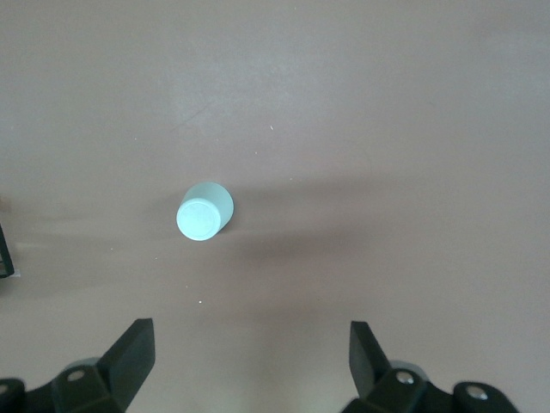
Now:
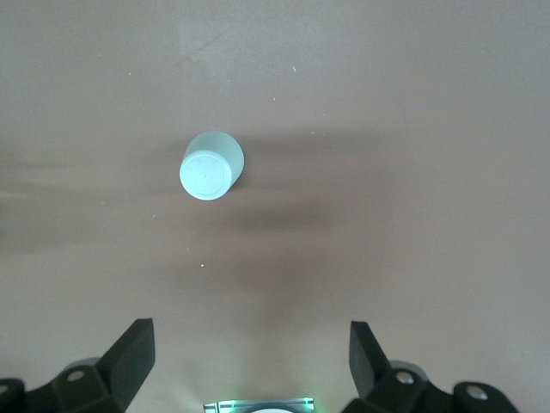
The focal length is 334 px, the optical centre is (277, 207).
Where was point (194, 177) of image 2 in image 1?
[189, 221]
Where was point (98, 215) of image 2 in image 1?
[107, 259]
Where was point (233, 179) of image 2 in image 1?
[222, 221]
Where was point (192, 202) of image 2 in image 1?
[188, 244]
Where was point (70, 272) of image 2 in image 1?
[81, 313]
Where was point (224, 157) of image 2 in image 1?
[214, 203]
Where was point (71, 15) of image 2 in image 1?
[90, 96]
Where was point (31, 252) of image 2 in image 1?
[47, 296]
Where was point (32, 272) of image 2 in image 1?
[47, 315]
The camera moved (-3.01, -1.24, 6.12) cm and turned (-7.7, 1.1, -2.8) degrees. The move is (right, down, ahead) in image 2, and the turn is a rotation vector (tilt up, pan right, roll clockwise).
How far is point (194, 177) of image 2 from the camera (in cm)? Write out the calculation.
Match in image 1: (189, 221)
Lens distortion: small
With the camera's turn undone = (189, 221) rotated by (7.7, -1.1, 2.8) degrees = (182, 171)
Parallax in x = 182 - 194 = -12 px
Pixels from centre = 182 - 277 = -95 px
Depth = (focal length * move right - pixels from centre * move ahead) / parallax = (334 * (-3.01) - (-95) * 6.12) / (-12) = (-1005.34 - (-581.4)) / (-12) = -423.94 / (-12) = 35.3 cm
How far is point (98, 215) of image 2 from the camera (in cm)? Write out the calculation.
Match in image 1: (107, 259)
Lens distortion: small
With the camera's turn undone = (107, 259) rotated by (7.7, -1.1, 2.8) degrees = (99, 206)
Parallax in y = 206 - 215 = -9 px, too small to triangulate
Depth by eye ~ 45.8 cm
